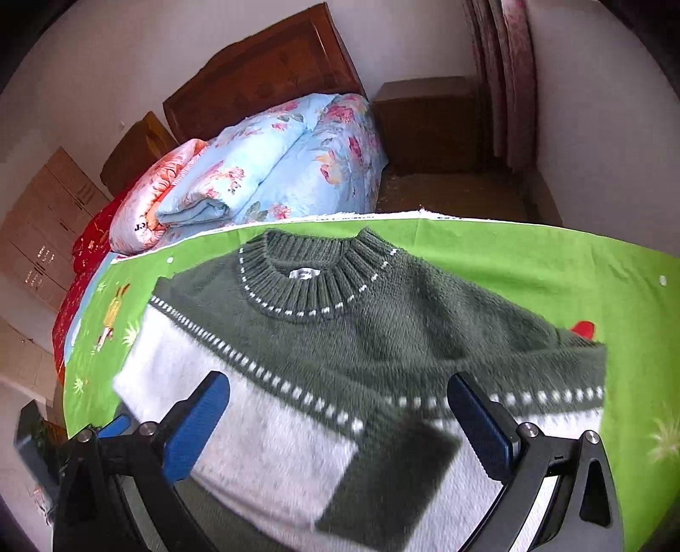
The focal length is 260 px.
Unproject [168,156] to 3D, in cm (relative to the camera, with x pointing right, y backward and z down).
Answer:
(-88.8, -101.3, -74.0)

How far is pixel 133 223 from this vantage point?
869 mm

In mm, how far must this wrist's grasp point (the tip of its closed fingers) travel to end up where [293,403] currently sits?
42

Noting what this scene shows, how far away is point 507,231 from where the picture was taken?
0.17 metres

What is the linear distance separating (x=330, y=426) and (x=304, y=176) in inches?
30.22

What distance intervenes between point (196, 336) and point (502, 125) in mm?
1291

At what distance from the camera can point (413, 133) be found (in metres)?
1.05

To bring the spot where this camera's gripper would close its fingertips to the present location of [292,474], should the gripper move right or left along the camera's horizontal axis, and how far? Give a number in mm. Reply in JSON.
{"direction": "left", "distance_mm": 27}

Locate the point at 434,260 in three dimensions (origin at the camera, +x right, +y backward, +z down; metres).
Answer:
(0.074, -0.187, -0.027)

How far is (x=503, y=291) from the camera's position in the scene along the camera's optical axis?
0.510ft

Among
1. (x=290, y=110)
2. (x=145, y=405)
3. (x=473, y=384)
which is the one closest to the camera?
(x=473, y=384)

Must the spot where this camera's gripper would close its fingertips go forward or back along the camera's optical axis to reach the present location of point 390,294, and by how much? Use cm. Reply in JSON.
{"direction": "forward", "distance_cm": 4.5}

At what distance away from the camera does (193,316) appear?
0.783 feet

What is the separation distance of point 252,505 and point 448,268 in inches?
8.46

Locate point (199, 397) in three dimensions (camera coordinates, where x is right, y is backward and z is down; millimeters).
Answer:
(-52, -84, 38)

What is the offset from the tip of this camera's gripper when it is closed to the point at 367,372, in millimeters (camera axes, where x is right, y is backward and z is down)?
(16, -18, 7)

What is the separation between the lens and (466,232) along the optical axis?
189 millimetres

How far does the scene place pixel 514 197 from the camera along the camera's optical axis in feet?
3.18

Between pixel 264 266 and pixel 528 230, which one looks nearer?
pixel 528 230

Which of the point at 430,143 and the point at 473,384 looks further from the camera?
the point at 430,143

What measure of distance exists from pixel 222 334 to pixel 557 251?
0.931 feet

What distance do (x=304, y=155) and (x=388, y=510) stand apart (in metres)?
0.96

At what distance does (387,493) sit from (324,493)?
1.40 inches

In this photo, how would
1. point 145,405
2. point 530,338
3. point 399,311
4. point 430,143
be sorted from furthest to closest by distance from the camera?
point 430,143
point 145,405
point 399,311
point 530,338

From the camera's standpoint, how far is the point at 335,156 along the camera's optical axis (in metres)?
0.84

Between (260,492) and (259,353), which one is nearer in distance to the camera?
(260,492)

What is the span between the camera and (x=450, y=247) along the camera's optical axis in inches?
7.42
